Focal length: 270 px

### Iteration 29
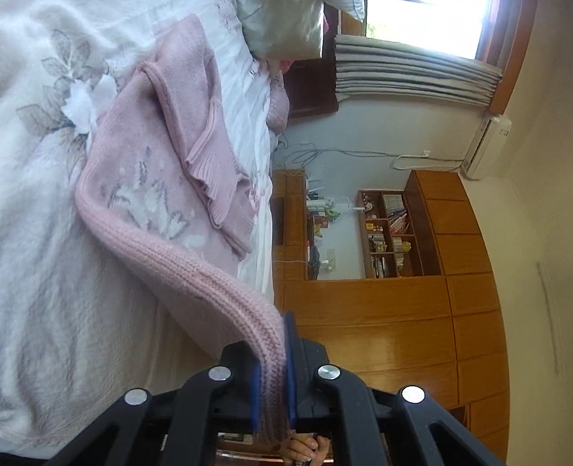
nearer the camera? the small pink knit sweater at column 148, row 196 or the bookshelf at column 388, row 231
the small pink knit sweater
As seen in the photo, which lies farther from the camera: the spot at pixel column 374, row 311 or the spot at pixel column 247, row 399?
the spot at pixel column 374, row 311
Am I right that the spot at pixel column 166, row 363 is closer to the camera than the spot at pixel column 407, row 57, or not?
yep
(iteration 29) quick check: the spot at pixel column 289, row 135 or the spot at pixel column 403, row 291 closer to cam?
the spot at pixel column 403, row 291

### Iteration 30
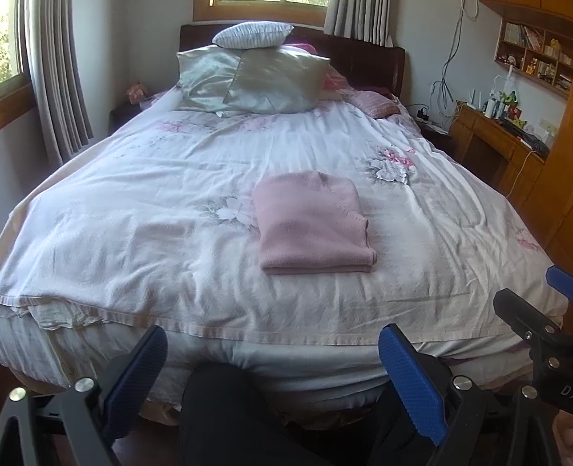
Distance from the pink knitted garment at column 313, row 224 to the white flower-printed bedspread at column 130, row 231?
approx. 0.35 m
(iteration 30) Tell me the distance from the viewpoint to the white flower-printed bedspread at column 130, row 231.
approx. 0.47 m
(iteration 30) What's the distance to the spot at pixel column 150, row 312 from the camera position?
approx. 0.41 m
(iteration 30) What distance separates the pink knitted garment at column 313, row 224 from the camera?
approx. 0.51 m
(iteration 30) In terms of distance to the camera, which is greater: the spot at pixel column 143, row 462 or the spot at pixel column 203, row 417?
the spot at pixel column 143, row 462
